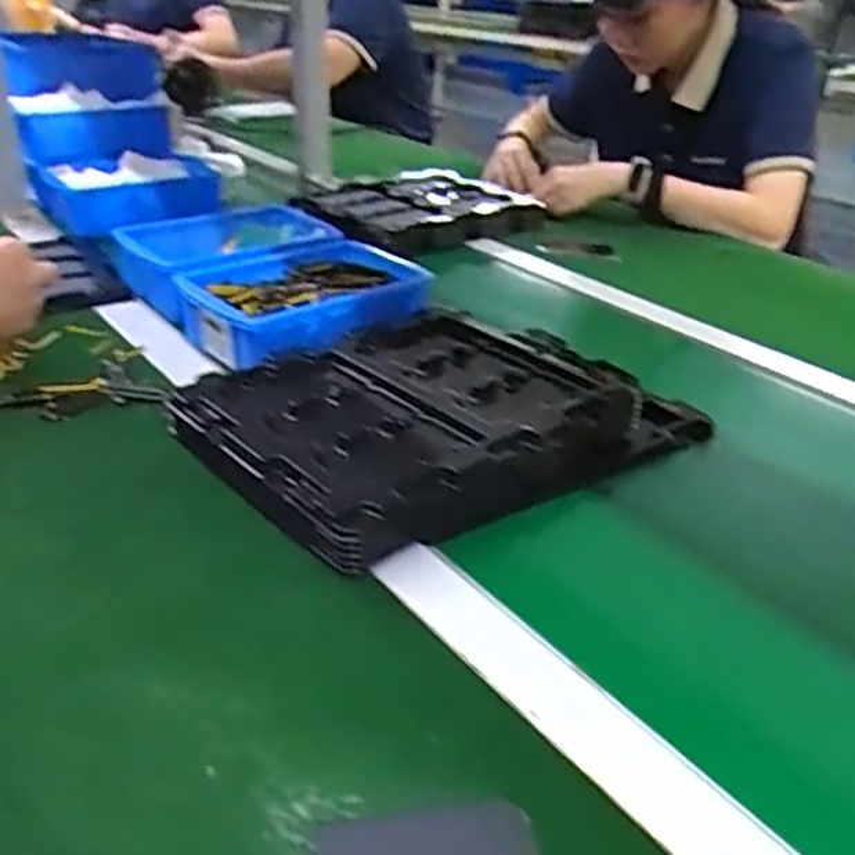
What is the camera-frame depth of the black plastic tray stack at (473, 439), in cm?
61.9
